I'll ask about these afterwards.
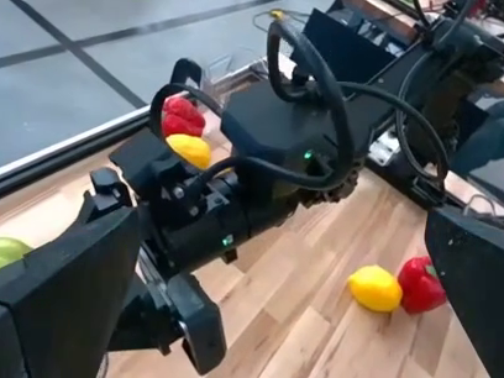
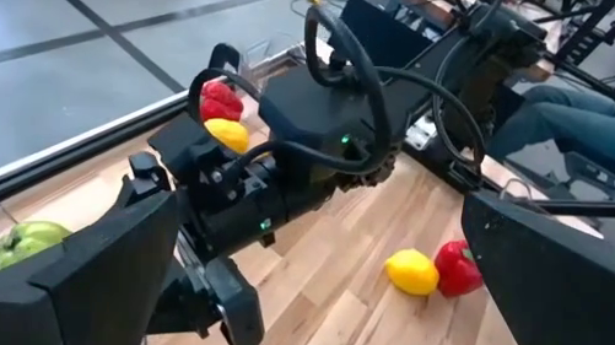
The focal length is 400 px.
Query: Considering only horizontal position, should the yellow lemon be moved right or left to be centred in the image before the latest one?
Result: left
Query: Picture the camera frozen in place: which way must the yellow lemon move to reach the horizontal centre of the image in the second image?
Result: left
